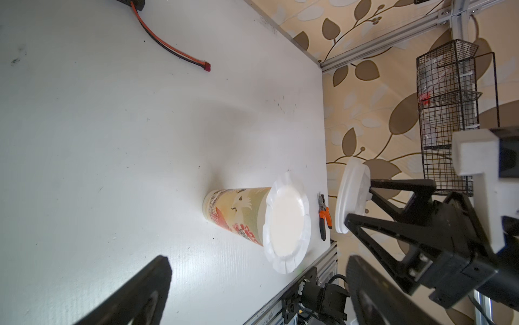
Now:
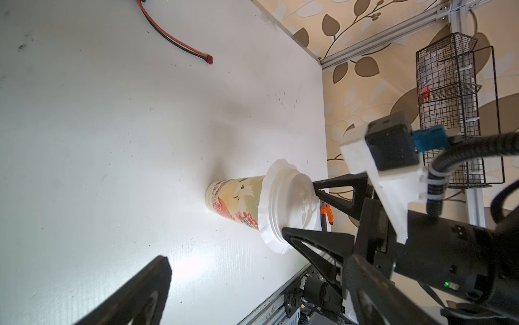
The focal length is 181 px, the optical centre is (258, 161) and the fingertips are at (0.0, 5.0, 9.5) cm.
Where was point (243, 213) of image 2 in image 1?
[240, 224]
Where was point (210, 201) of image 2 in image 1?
[207, 210]
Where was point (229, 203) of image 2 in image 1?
[226, 214]
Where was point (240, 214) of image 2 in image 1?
[237, 226]
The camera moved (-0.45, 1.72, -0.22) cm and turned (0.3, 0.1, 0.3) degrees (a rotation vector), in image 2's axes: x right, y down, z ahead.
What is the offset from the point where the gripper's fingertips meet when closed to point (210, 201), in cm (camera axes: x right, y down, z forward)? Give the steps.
Match in image 1: (207, 210)
Lens distortion: small
With the camera's turn undone = (207, 210) rotated by (-0.3, -0.1, -0.3) degrees = (207, 211)
Disparity in y = 211 - 201 = 10 px
Pixels from centre = 211 - 161 = 50 px
Depth = (focal length × move down - pixels from centre × move ahead) / disparity = (181 × 1.72 - 50 × (-0.22)) / 10 = (311.32 - (-11)) / 10 = 322.32 / 10 = 32.2 cm
Right of the camera ≈ -8.6 cm
Down from the camera ≈ 6.7 cm
Offset = (right, down, depth) - fingertips = (-8.6, 6.7, 32.2) - (0.0, 5.0, 9.5) = (-8.6, 1.7, 22.7) cm
Between the fingers? no
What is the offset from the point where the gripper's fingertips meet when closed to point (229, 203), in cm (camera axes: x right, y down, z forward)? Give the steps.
Match in image 1: (226, 214)
Lens distortion: small
With the camera's turn undone = (226, 214) rotated by (-0.3, -0.1, -0.3) degrees = (226, 215)
Disparity in y = 215 - 203 = 12 px
Pixels from centre = 215 - 161 = 54 px
Depth = (focal length × move down - pixels from centre × move ahead) / disparity = (181 × 1.72 - 54 × (-0.22)) / 12 = (311.32 - (-11.88)) / 12 = 323.2 / 12 = 26.9 cm
Right of the camera ≈ -4.4 cm
Down from the camera ≈ 5.9 cm
Offset = (right, down, depth) - fingertips = (-4.4, 5.9, 26.9) - (0.0, 5.0, 9.5) = (-4.4, 0.9, 17.4) cm
Between the fingers? no
